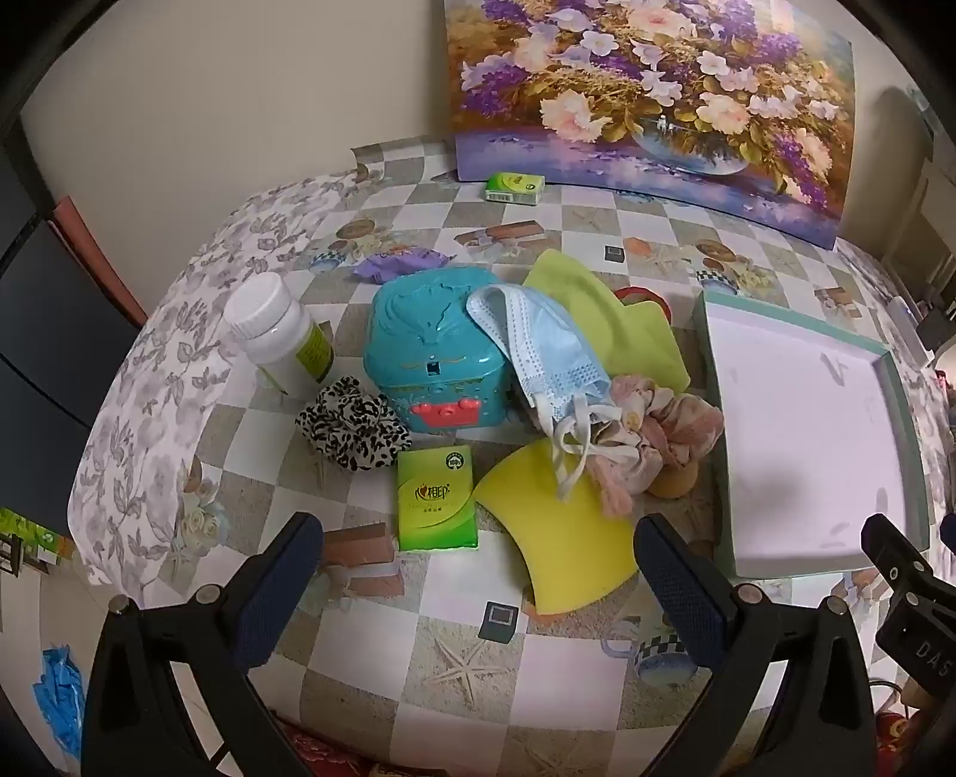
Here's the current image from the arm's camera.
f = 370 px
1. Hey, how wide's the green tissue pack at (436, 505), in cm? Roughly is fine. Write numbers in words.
four centimetres
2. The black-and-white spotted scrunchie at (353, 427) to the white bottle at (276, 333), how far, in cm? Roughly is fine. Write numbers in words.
nine centimetres
